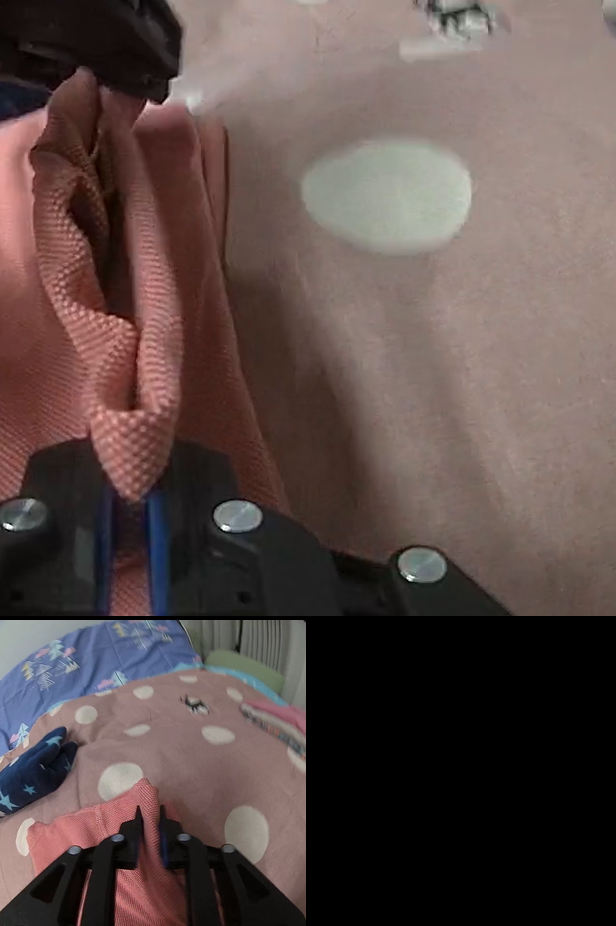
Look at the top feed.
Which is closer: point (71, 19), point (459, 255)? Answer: point (71, 19)
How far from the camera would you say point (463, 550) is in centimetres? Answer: roughly 13.6 cm
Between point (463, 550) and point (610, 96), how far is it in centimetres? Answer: roughly 21.9 cm
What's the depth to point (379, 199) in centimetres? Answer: roughly 22.7 cm
